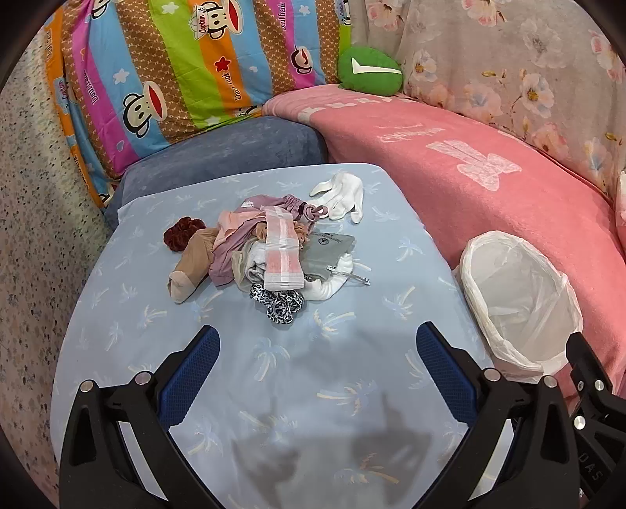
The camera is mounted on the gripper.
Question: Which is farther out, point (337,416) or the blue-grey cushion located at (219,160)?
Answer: The blue-grey cushion located at (219,160).

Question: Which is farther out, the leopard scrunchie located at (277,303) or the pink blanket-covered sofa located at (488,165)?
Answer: The pink blanket-covered sofa.

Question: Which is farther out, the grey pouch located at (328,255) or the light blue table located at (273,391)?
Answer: The grey pouch.

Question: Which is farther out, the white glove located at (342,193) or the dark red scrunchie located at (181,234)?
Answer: The white glove.

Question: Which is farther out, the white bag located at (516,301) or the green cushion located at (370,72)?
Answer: The green cushion.

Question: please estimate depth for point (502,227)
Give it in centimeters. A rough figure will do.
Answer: 35 centimeters.

